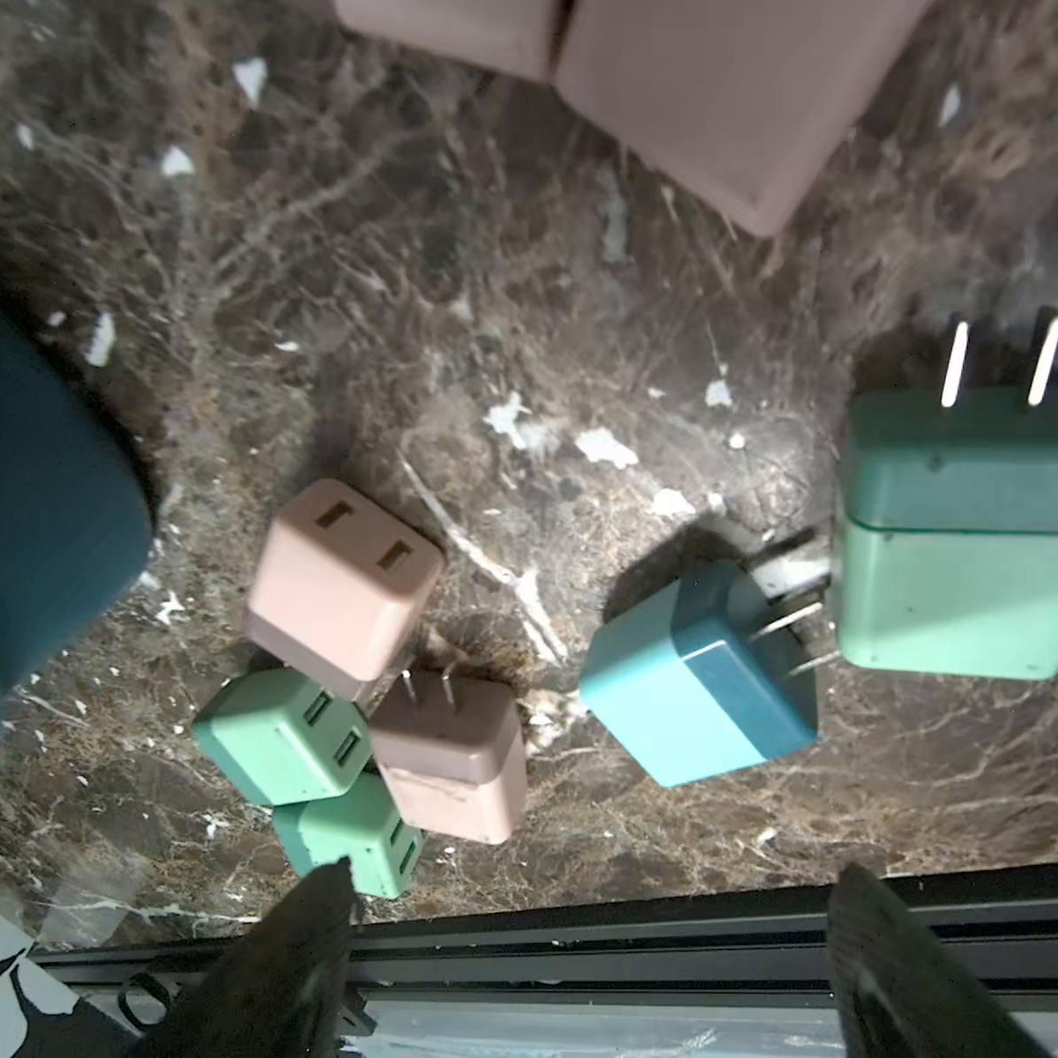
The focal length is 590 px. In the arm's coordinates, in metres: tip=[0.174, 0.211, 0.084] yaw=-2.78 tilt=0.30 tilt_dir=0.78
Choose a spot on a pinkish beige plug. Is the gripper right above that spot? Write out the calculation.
Pinkish beige plug: pixel (344, 578)
Spot straight below the gripper: (649, 656)
Gap right in the image ≈ -0.077 m
Gap up in the image ≈ 0.005 m
Image right, in the arm's axes = (cos(yaw), sin(yaw)) = (cos(-2.78), sin(-2.78)) = (-0.935, -0.354)
Image up, in the arm's axes = (-sin(yaw), cos(yaw)) = (0.354, -0.935)
Move = gap right * image right + gap up * image up = -0.077 * (-0.935, -0.354) + 0.005 * (0.354, -0.935) = (0.074, 0.023) m
New position = tip + move = (0.174, 0.211) + (0.074, 0.023) = (0.248, 0.234) m
Distance to move = sqrt(0.074^2 + 0.023^2) = 0.077 m
Lined up (within 0.02 m)? 0.077 >= 0.02, so no
